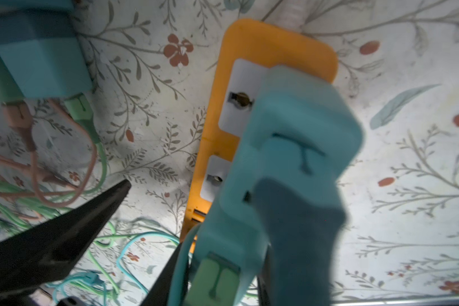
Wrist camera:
* **TCP lateral offset to the teal charger block at pixel <33, 37>:** Left by 112 millimetres
* **Cam-frame fingertip up/down to face the teal charger block at pixel <33, 37>:** Up
* **jaw tips to the teal charger block at pixel <33, 37> forward along the tool axis:** 60 millimetres
